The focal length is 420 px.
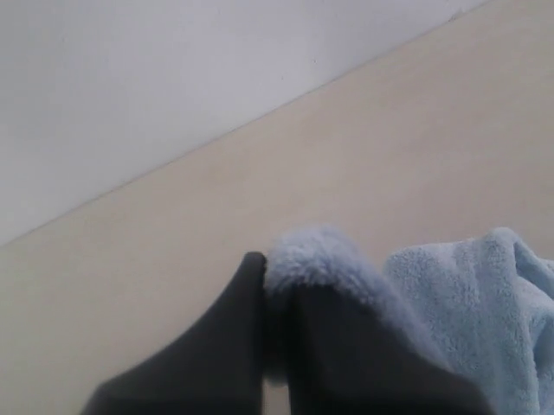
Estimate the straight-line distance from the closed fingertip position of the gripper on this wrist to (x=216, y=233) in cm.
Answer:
45.4

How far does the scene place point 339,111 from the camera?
2.047 feet

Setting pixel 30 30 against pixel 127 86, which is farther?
pixel 127 86

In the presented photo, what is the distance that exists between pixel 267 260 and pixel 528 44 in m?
0.60

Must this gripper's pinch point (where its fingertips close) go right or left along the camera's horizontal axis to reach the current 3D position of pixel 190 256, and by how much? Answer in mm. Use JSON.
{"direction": "left", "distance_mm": 112}

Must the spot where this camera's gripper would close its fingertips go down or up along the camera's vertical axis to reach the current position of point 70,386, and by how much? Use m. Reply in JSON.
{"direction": "down", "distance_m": 0.202}

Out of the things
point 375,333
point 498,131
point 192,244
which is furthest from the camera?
point 192,244

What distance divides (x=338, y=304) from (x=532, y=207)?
1.361 ft

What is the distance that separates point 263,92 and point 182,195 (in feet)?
0.65

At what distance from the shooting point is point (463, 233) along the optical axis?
432 millimetres

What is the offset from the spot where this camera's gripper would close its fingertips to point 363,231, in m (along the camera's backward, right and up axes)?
(-0.358, 0.097, -0.016)

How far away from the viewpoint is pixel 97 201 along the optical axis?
27.75 inches

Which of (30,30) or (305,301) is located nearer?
(305,301)

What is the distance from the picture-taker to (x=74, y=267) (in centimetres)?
63.5

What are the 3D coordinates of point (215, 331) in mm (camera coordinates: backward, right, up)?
(-75, -10, -25)

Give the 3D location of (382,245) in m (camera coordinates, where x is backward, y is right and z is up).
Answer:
(-0.457, 0.114, -0.061)

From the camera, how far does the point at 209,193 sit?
62.1cm

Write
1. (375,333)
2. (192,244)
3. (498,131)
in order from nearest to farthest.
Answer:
(375,333), (498,131), (192,244)

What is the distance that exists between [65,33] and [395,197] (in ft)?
1.42

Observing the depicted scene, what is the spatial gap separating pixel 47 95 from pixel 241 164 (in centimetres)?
27.0

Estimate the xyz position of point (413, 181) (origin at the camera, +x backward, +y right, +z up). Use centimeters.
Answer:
(-49.6, 16.0, 0.8)

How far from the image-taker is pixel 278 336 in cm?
10.9

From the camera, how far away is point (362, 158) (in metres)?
0.55

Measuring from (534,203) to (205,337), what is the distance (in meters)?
0.44

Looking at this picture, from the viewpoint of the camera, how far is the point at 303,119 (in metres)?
0.64

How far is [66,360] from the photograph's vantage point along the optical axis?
53.3 centimetres

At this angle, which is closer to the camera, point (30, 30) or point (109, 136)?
point (30, 30)
